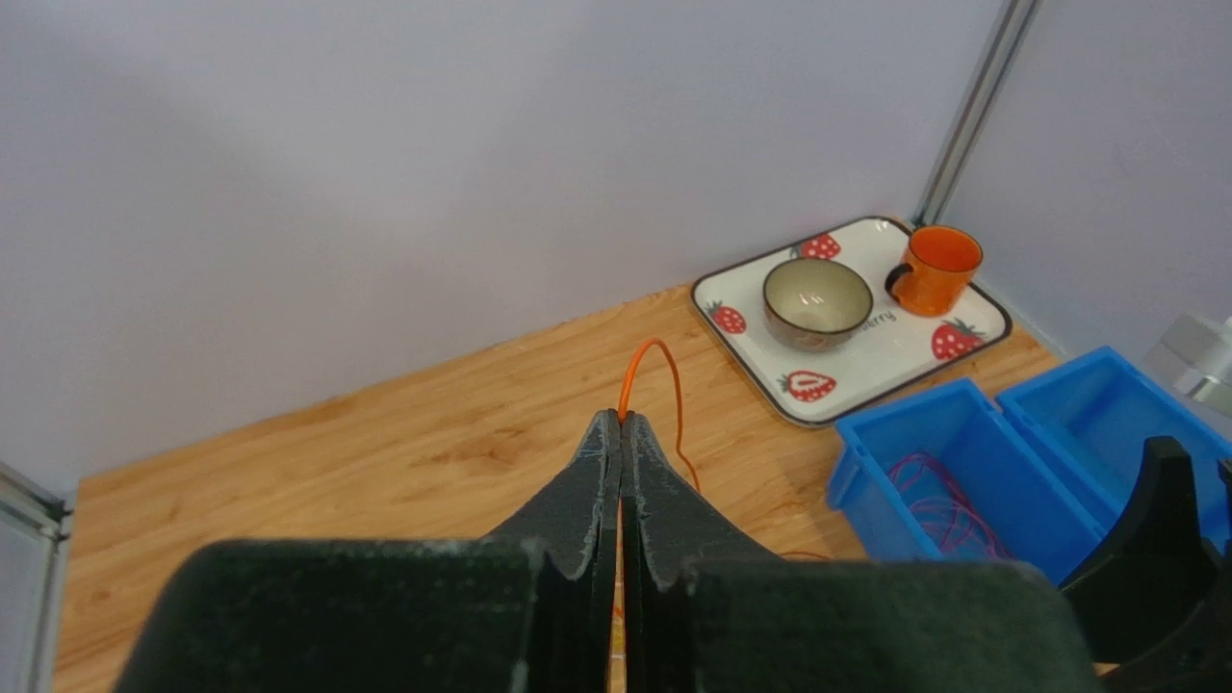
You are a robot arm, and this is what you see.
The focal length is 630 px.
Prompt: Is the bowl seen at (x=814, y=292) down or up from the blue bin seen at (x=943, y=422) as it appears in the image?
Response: up

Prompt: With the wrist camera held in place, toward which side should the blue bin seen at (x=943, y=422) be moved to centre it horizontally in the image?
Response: left

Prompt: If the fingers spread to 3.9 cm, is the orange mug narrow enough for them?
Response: no

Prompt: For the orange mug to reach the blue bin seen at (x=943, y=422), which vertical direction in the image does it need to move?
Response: down

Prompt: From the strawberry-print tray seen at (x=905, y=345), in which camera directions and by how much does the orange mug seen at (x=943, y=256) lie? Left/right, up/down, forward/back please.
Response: right by 5.6 cm, then up by 11.3 cm, then forward by 1.3 cm

